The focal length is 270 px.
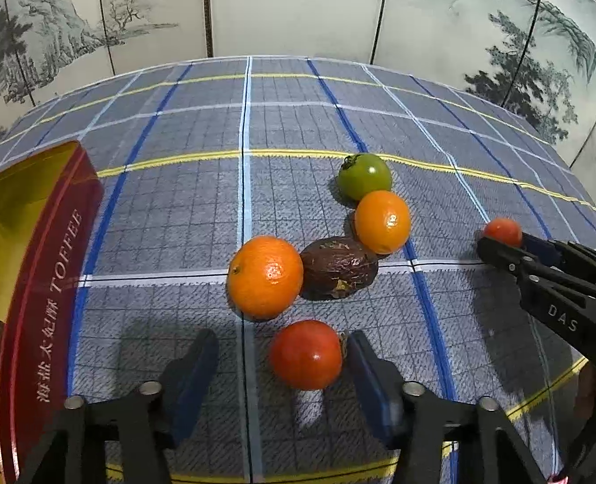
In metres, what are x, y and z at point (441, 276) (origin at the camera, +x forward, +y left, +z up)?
(0.157, -0.093, -0.021)

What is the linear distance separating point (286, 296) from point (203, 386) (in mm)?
51

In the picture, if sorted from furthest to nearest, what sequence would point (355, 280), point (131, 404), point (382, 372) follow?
point (355, 280), point (382, 372), point (131, 404)

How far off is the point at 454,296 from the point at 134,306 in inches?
7.47

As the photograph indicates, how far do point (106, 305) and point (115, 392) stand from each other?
5.1 cm

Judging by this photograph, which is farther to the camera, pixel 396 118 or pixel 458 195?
pixel 396 118

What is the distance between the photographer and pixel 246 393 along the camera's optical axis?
109 millimetres

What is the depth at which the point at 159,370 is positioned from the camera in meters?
0.109

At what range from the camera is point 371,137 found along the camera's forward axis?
9.83 inches

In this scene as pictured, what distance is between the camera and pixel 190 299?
13.4 cm

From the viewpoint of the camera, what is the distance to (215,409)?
10.2 centimetres

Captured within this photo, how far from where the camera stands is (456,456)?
0.091 meters

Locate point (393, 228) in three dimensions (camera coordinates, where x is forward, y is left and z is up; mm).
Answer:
(144, -52, 8)

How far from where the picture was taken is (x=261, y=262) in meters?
0.114

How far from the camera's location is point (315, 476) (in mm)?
87

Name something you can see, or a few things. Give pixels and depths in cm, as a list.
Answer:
- toffee tin (54, 274): 10.5 cm
- desk (200, 194): 18.1 cm
- red tomato (306, 354): 9.9 cm

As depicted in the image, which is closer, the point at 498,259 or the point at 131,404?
the point at 131,404

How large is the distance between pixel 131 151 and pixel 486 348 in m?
0.322
